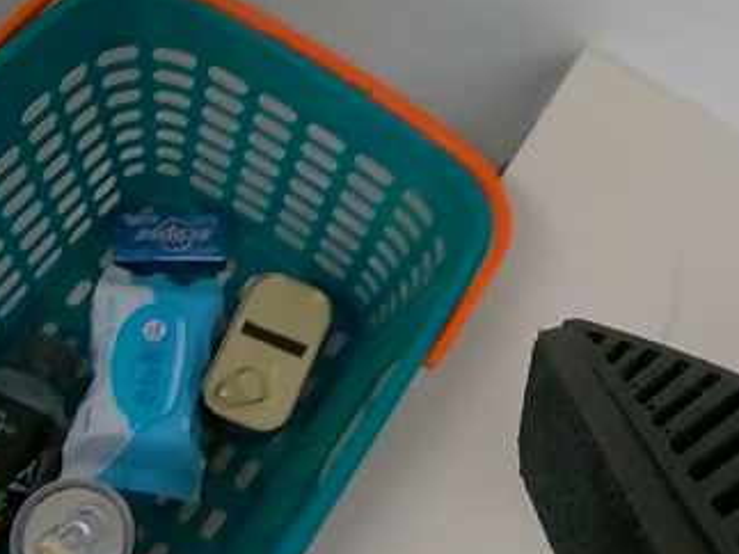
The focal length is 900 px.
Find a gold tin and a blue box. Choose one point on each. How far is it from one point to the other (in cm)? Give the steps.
Gold tin: at (268, 349), depth ≈ 55.5 cm
Blue box: at (168, 239), depth ≈ 60.7 cm
Gap across the image ≈ 9.8 cm
Depth gap = 60.7 - 55.5 = 5.2 cm
Total distance = sqrt(gap across the image^2 + depth gap^2) = sqrt(9.8^2 + 5.2^2) = 11.1 cm
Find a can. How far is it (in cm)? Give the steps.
Location: (72, 541)
Opposite edges: (8, 541), (133, 541)
Apparent size = 133 - 8 = 125 px
Actual size ≈ 5.6 cm
Depth = focal length * actual size / apparent size = 900 * 5.6 / 125 = 40.3 cm
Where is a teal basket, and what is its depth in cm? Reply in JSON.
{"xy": [296, 539], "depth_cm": 36.1}
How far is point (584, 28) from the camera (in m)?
0.556
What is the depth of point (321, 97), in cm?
49.9
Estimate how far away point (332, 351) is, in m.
0.587
